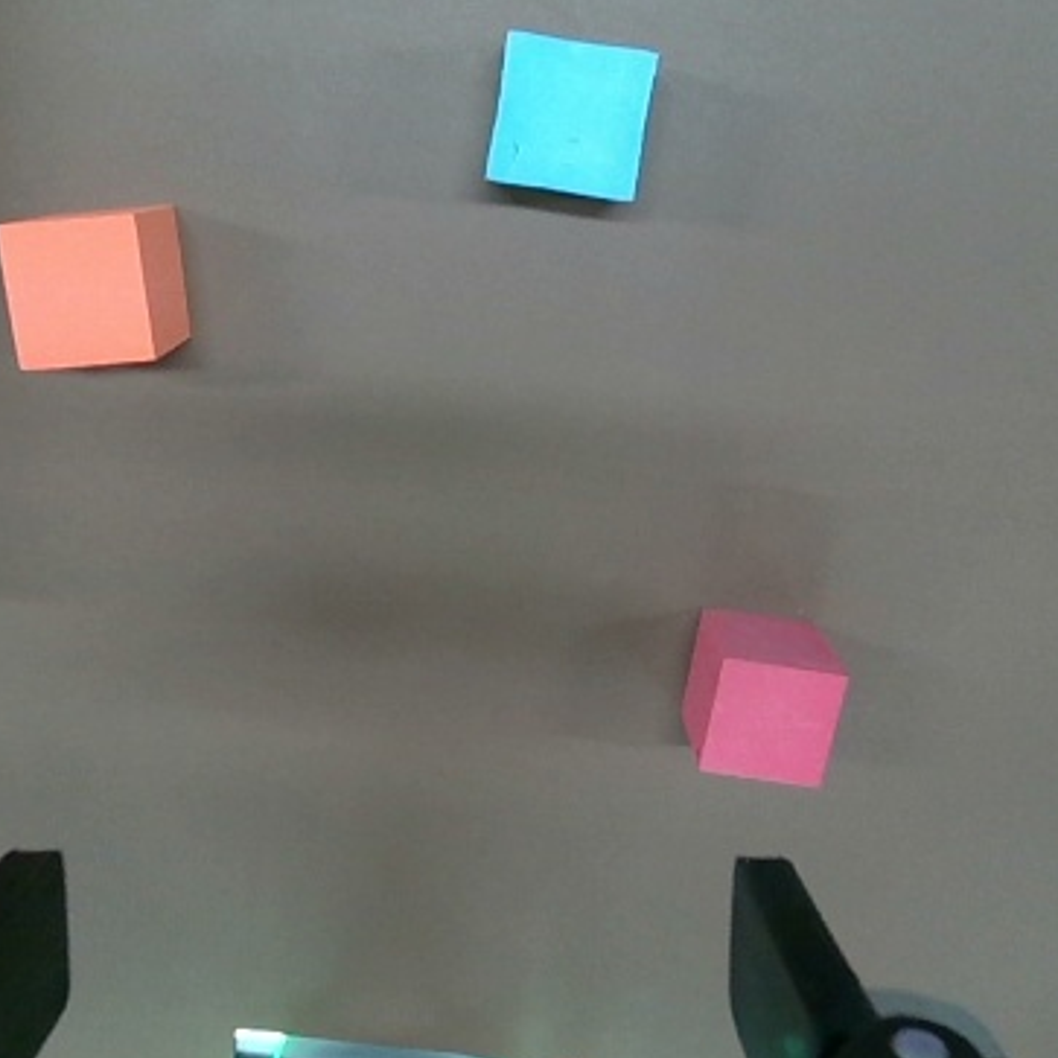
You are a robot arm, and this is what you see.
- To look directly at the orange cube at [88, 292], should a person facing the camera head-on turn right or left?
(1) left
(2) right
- (2) right
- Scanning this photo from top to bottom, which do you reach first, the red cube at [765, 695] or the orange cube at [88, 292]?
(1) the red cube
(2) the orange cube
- (2) the orange cube
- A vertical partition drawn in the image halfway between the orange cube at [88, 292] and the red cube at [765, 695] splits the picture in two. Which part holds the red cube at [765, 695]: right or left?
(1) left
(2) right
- (2) right
